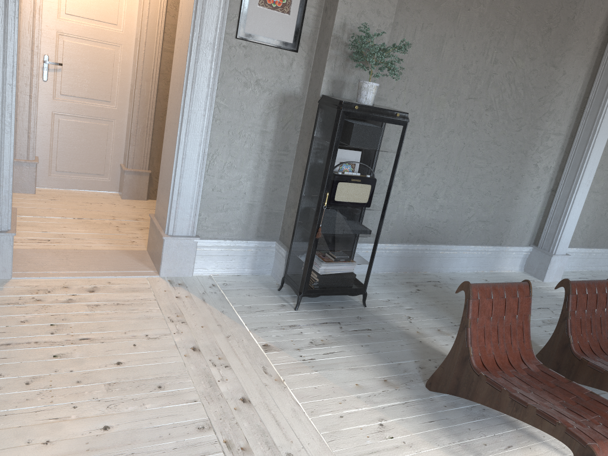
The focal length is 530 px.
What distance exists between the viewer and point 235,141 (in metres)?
3.70

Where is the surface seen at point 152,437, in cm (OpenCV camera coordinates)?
(-75, 90, 225)

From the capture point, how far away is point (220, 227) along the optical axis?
3885 millimetres

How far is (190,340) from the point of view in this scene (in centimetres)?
303

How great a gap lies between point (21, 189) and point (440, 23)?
3935mm

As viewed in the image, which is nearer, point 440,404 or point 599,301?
point 440,404

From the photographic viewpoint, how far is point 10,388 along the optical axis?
236cm

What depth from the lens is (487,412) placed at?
2.97 meters

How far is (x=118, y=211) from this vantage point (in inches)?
191

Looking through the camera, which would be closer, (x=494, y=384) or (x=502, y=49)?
(x=494, y=384)

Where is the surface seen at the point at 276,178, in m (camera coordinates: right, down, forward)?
(-0.37, -0.37, 3.96)

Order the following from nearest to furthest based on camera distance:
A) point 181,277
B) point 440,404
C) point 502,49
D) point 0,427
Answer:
1. point 0,427
2. point 440,404
3. point 181,277
4. point 502,49

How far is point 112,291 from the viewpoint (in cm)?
340

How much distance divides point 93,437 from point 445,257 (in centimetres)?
365

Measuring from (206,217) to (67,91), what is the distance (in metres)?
2.19

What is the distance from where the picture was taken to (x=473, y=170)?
4.89 metres

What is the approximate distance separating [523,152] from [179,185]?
3329 mm

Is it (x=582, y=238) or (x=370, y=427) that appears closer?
(x=370, y=427)

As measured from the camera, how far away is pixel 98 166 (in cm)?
521

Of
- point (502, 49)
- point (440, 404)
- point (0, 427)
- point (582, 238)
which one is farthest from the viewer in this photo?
point (582, 238)

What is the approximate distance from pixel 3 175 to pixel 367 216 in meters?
2.28

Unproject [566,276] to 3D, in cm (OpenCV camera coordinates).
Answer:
(267, 55, 587)

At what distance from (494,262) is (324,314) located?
8.23 feet
